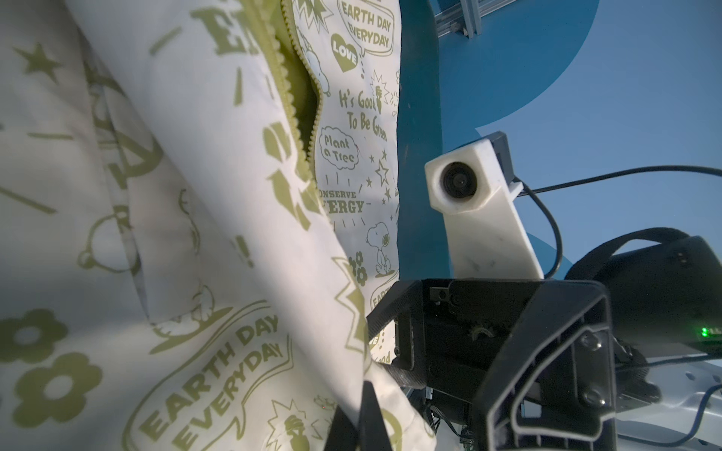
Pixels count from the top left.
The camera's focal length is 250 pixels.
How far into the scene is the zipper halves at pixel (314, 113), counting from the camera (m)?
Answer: 0.180 m
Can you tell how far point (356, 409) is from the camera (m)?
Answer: 0.076 m
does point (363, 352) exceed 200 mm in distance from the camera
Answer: no
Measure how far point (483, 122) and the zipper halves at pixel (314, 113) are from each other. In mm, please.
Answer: 612 mm
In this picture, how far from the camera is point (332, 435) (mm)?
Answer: 69 mm
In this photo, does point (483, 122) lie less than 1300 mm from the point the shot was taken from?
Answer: yes
